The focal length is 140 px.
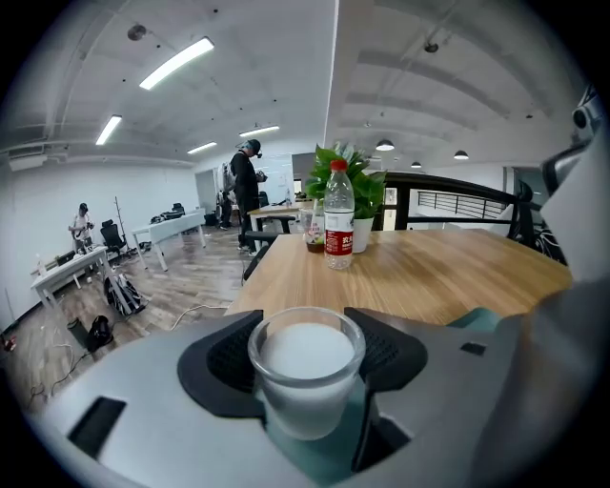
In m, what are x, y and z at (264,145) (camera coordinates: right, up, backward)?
(-1.491, 3.606, -4.702)

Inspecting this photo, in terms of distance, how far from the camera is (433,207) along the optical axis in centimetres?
601.4

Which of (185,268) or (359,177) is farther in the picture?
(185,268)

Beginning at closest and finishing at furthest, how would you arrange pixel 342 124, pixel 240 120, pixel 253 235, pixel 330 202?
pixel 330 202, pixel 253 235, pixel 240 120, pixel 342 124

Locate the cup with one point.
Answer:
(307,376)

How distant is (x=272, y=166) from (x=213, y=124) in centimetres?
260.2

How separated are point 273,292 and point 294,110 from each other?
17.811 ft

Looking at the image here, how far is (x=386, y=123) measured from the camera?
3927 mm

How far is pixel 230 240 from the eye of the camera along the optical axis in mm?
3267

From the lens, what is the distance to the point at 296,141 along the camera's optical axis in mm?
4628

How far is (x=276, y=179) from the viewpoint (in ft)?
16.95

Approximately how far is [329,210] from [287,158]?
5576mm

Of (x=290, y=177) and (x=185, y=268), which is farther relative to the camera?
(x=290, y=177)

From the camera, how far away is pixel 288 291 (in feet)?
0.82

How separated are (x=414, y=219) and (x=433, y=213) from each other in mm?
8028

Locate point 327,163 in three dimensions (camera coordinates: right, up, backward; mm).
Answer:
(50, 172, -291)

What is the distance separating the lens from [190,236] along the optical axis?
3983 millimetres

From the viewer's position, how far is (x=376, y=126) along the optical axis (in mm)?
4223
